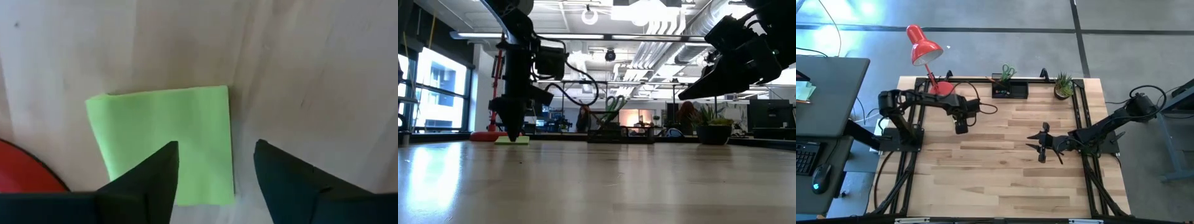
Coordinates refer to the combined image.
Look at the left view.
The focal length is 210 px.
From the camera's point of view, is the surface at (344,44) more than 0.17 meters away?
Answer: no
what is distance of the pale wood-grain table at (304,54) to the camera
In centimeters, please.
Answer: roughly 10.0 centimeters
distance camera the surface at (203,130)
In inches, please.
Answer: roughly 4.7 inches
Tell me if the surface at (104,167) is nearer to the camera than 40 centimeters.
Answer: yes
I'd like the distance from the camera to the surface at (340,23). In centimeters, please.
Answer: roughly 9.3 centimeters
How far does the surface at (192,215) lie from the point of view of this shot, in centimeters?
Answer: roughly 14.9 centimeters
